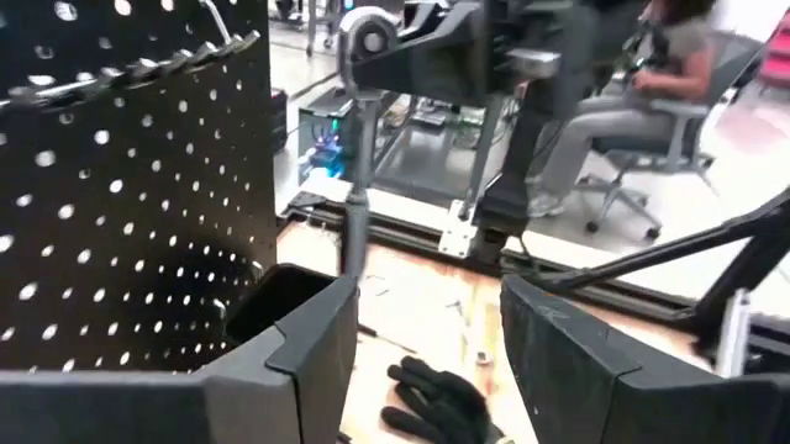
Along the tool's up/down axis, how far is the small black bin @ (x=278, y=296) from the gripper's pointing line?
Looks like 12.0 cm down.
how much do we shift the wrist sideways to center the fingers on the small black bin
My estimate is 11.4 cm to the left.
how far do the fingers have to go forward to get to the small black bin
About 20.7 cm, forward only.
